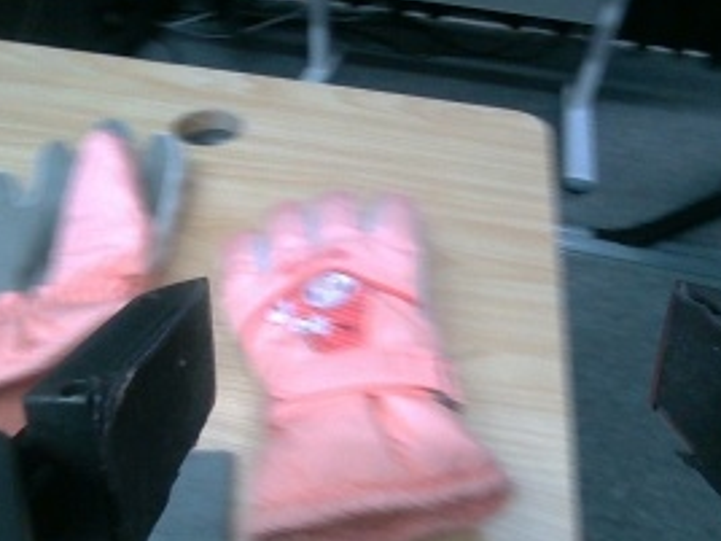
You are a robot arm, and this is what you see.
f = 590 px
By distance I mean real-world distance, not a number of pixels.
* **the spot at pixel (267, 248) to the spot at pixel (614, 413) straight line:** 86.6 cm
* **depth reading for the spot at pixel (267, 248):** 29.8 cm
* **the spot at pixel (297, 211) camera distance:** 32.1 cm
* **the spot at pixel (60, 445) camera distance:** 6.3 cm
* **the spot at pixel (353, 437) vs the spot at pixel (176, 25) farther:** the spot at pixel (176, 25)
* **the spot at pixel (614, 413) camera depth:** 97.4 cm
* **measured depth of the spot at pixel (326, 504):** 19.0 cm
